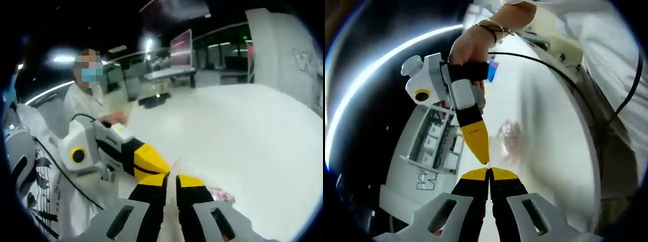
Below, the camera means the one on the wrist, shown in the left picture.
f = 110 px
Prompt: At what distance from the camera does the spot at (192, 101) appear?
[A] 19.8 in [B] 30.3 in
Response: [A] 19.8 in

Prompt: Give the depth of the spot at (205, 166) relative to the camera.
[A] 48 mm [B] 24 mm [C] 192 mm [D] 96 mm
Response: [C] 192 mm

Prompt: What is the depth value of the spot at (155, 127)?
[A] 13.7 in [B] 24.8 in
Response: [A] 13.7 in

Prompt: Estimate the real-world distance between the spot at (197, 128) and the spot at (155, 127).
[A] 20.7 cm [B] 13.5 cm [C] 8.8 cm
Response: [B] 13.5 cm

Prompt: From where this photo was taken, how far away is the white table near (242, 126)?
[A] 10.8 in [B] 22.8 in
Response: [A] 10.8 in

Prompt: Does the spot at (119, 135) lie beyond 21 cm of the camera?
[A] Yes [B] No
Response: [B] No

